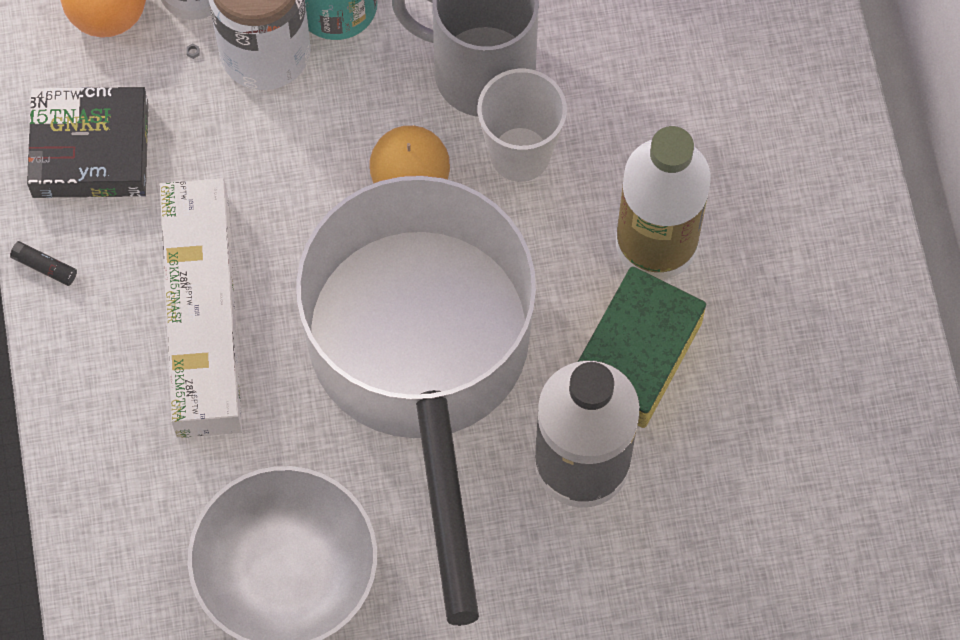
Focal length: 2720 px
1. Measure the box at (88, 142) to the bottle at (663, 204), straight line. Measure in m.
~0.4 meters
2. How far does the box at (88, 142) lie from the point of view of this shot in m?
~2.0 meters
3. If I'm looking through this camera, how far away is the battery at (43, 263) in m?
~2.0 meters
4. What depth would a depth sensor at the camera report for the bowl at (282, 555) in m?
~2.0 meters
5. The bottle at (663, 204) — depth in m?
~1.9 meters
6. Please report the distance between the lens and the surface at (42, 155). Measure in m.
~2.0 meters
